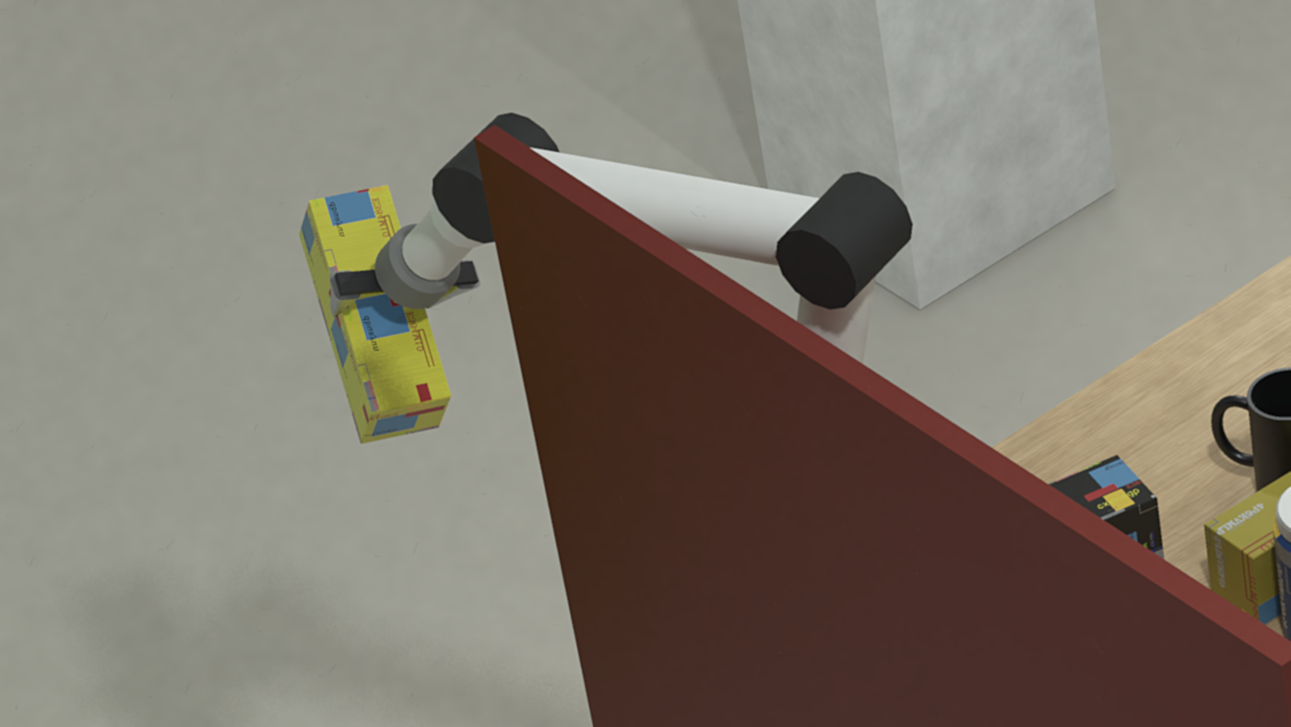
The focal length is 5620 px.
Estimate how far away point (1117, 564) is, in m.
3.68
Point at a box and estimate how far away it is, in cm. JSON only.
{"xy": [373, 324], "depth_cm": 465.0}
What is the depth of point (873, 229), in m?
4.25
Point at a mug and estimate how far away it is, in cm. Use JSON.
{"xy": [1263, 426], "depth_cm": 449.1}
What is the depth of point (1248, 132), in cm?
635.9
